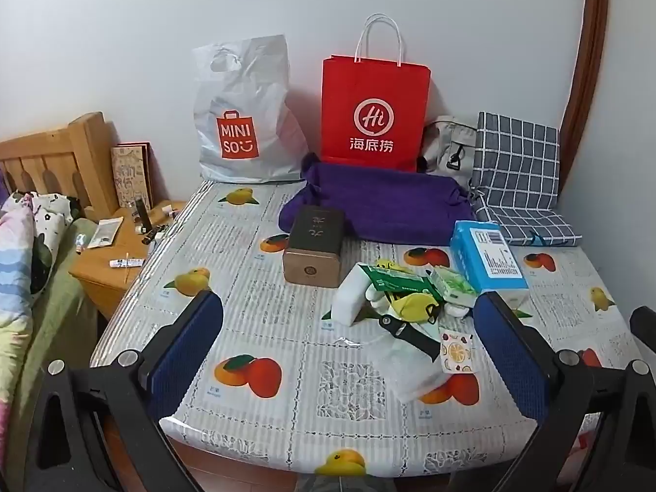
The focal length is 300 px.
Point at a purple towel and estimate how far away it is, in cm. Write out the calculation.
Position in the image: (387, 206)
Opposite edges: (298, 192), (472, 211)
Size in the image = sqrt((472 - 298)^2 + (211 - 192)^2) = 175 px
Physical size ≈ 35.1 cm
Depth = focal length * physical size / size in the image = 300 * 35.1 / 175 = 60.2 cm
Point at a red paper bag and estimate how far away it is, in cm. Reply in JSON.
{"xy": [374, 103], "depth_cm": 60.8}
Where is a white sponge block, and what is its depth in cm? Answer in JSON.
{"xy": [349, 297], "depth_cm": 36.4}
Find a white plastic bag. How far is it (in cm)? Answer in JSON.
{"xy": [252, 140], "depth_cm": 56.6}
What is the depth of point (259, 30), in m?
0.615
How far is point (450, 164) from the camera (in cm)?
67.8
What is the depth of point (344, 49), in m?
0.647
